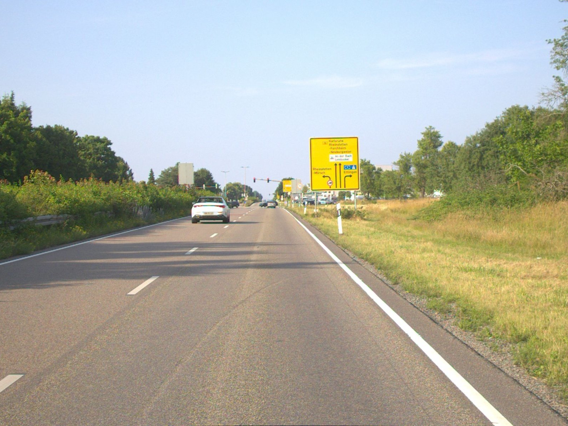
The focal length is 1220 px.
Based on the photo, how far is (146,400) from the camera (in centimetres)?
884

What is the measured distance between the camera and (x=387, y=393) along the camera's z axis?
30.4 feet

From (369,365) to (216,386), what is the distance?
181cm

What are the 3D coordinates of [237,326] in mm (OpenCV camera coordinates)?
(-525, 1273, 13722)

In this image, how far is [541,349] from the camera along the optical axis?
1167cm

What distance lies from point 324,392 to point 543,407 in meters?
1.64

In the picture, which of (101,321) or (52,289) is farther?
(52,289)

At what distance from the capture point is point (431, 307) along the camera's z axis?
16615 mm

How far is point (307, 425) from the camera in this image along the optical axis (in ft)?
26.4

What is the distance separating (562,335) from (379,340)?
6.37 ft

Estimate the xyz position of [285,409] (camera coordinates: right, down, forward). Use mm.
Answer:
(11, 1379, 8592)

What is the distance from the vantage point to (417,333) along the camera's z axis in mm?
13194

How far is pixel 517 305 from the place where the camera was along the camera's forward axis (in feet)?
52.4

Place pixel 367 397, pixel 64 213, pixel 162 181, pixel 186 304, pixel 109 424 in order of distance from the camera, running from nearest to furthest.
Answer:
pixel 109 424 → pixel 367 397 → pixel 186 304 → pixel 64 213 → pixel 162 181

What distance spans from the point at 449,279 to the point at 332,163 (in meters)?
53.5

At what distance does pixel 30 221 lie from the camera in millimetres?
32722

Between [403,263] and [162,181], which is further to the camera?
[162,181]

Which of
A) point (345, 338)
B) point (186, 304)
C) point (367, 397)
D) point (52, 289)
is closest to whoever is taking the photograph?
point (367, 397)

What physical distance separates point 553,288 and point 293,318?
6261 mm

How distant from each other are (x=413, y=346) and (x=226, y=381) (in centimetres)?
286

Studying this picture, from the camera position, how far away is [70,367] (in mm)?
10428

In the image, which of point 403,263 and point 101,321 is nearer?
point 101,321

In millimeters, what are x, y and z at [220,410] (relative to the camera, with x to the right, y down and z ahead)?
(-442, 1379, 8559)
